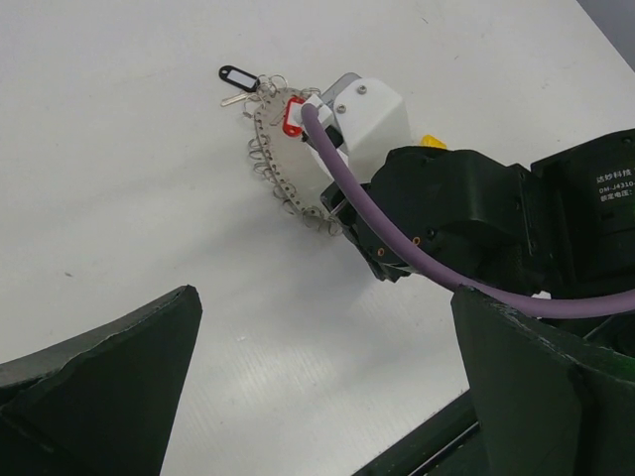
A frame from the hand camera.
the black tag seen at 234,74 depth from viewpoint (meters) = 0.489
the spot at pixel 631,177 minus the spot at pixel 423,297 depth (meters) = -0.244
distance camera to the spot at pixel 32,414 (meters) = 0.067
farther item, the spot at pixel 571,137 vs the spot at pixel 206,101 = spot at pixel 571,137
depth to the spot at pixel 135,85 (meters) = 0.462
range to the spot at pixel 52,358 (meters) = 0.085
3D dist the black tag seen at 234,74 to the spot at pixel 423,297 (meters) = 0.322
